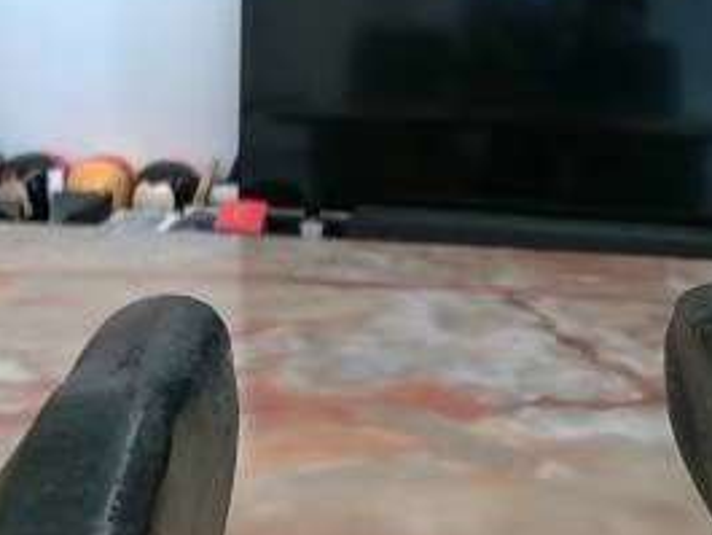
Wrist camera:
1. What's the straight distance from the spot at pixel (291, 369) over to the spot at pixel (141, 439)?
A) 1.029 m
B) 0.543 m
B) 0.543 m
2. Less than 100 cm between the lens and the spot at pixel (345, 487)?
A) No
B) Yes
B) Yes
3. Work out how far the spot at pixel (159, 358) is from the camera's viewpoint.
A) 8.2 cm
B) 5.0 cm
A) 8.2 cm
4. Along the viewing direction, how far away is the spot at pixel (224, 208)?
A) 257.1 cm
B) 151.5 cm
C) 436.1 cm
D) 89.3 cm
B) 151.5 cm
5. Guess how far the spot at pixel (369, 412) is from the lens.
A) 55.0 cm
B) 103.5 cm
A) 55.0 cm
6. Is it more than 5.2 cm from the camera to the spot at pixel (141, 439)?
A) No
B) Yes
B) Yes
